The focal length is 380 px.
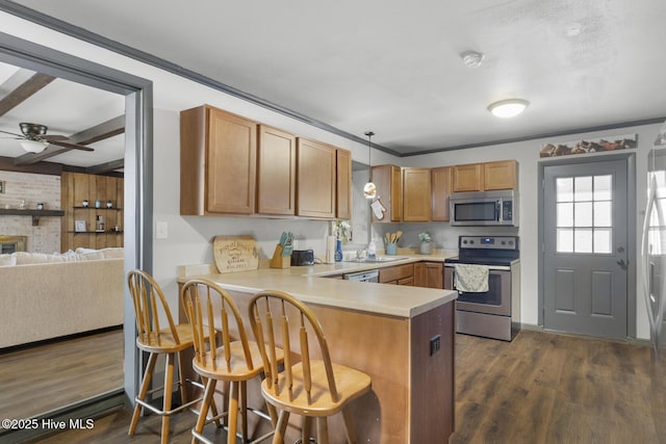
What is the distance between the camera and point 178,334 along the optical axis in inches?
86.4

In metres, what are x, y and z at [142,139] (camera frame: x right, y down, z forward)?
(-1.25, -0.54, 2.46)

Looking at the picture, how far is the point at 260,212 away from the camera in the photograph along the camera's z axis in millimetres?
2920

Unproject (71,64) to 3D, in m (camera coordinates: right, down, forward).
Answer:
(-1.48, -0.89, 2.13)

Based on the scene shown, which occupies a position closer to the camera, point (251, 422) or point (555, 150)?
point (251, 422)

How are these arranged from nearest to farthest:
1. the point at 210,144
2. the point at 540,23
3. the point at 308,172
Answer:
the point at 540,23
the point at 210,144
the point at 308,172

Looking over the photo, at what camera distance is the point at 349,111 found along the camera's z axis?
367 cm

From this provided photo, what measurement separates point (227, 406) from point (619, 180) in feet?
14.4

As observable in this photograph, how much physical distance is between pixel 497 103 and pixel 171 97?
2.69 meters

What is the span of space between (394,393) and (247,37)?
2.14 meters

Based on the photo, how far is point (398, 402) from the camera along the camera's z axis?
1645 millimetres

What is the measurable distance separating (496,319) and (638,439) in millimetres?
1979

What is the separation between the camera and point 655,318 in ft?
5.02

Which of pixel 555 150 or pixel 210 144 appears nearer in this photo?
pixel 210 144

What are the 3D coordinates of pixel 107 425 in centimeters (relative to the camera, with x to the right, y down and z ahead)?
(-136, 123, 228)

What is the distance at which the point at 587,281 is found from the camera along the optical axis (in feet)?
13.8

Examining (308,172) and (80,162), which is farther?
(80,162)

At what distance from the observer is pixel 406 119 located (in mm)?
3918

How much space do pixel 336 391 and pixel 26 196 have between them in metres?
7.83

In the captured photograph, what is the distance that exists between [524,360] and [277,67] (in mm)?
3313

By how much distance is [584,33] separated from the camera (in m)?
2.21

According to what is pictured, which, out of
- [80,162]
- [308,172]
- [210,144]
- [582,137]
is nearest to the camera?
[210,144]

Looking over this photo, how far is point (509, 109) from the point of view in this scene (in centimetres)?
330
